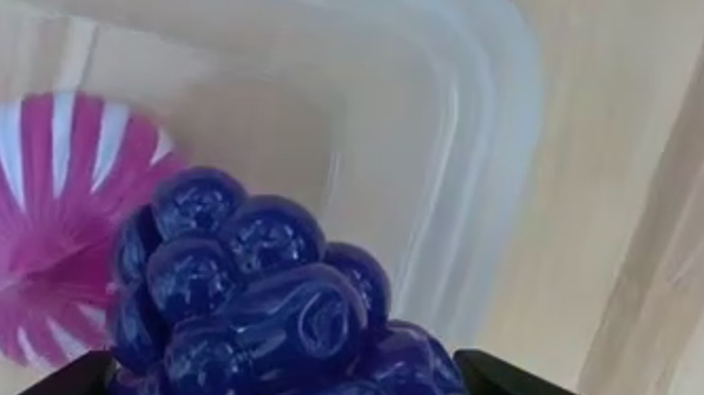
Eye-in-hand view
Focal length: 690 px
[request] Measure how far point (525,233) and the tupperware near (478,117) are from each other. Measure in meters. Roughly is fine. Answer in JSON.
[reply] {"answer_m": 0.03}
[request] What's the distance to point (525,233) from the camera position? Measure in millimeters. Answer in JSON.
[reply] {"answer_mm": 172}
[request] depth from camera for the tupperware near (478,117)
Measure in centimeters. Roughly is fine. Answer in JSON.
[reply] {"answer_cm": 17}
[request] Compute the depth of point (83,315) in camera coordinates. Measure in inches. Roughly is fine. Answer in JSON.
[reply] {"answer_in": 5}
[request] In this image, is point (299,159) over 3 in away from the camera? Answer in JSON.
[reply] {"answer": true}
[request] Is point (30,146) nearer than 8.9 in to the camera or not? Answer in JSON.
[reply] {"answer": true}
